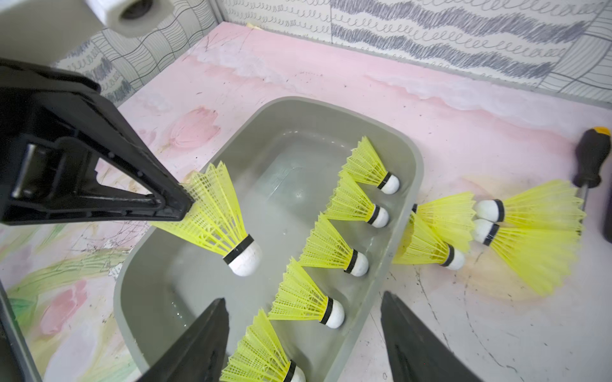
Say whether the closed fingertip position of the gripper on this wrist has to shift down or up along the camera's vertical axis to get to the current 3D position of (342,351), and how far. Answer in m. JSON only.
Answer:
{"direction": "down", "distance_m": 0.078}

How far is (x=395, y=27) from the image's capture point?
1.405 feet

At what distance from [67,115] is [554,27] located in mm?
555

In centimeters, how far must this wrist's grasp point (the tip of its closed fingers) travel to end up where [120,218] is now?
11.8

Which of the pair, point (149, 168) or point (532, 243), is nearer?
point (149, 168)

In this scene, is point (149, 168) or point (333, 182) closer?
point (149, 168)

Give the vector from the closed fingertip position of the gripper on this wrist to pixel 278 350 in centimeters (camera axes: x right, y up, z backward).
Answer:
(-2.5, -10.3, -11.9)

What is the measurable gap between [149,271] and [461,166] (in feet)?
1.449

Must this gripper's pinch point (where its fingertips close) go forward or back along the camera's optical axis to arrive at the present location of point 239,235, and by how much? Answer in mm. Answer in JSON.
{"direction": "forward", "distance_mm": 65}

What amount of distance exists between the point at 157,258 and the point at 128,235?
11.1cm

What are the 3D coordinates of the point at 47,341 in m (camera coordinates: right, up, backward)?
(-0.335, -0.190, -0.281)

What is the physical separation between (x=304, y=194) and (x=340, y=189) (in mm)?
81

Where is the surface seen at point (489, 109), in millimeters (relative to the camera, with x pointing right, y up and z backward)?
(304, 118, -348)

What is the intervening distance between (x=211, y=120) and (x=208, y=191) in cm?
34.3

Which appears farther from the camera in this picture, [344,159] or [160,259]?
[344,159]

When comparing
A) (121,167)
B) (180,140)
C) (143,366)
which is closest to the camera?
(121,167)

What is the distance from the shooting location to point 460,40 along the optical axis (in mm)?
386

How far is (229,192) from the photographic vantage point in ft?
0.530

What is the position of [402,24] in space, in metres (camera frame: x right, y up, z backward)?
(0.195, 0.297, -0.418)

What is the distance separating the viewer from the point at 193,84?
51.2 cm

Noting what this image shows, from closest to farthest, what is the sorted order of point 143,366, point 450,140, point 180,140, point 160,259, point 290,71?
point 143,366
point 160,259
point 450,140
point 180,140
point 290,71

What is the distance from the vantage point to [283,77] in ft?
1.546

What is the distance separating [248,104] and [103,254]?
1.128ft

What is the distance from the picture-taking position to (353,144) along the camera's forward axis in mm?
335

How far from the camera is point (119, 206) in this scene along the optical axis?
0.126 meters

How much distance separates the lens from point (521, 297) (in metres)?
0.228

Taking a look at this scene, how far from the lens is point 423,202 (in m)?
0.293
